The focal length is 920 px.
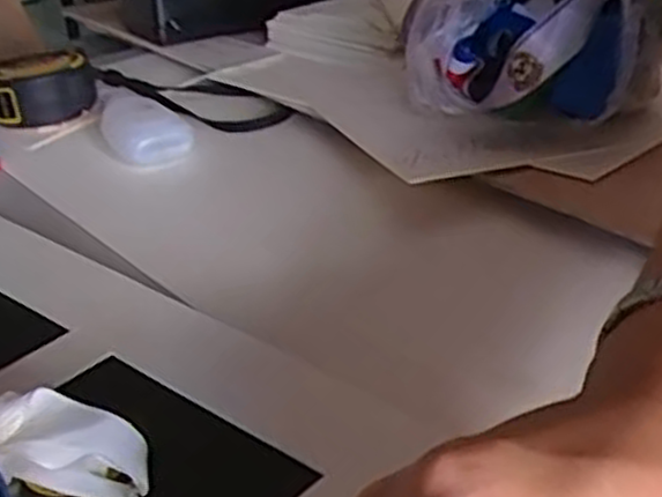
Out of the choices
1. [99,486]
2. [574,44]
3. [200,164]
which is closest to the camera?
[99,486]

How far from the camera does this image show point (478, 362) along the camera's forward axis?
37.2cm

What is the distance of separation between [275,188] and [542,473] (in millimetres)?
404

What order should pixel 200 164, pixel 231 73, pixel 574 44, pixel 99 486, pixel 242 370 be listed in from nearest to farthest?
pixel 99 486 < pixel 242 370 < pixel 574 44 < pixel 200 164 < pixel 231 73

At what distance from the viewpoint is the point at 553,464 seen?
0.559 ft

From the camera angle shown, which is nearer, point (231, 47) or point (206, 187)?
point (206, 187)

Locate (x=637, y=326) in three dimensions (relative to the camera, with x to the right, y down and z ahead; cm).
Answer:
(8.0, 2.0, 24.1)

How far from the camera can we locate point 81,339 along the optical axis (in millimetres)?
355

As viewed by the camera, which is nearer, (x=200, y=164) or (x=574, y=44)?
(x=574, y=44)

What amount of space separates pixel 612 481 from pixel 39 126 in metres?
0.481

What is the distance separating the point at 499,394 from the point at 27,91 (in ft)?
1.187

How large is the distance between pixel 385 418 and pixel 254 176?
0.765ft

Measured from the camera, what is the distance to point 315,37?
0.650 m

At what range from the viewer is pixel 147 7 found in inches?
28.39

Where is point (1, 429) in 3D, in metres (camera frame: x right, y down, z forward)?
(-0.094, 0.052, 0.260)

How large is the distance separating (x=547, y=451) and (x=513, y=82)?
320mm

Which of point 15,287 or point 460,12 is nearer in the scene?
point 15,287

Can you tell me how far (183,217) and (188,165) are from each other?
1.21 inches

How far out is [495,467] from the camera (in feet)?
0.552

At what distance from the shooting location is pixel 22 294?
0.381 m

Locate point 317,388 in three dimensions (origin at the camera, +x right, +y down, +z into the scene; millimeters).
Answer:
(-5, 54, 350)

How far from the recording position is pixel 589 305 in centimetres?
38.6

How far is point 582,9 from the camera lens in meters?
0.459
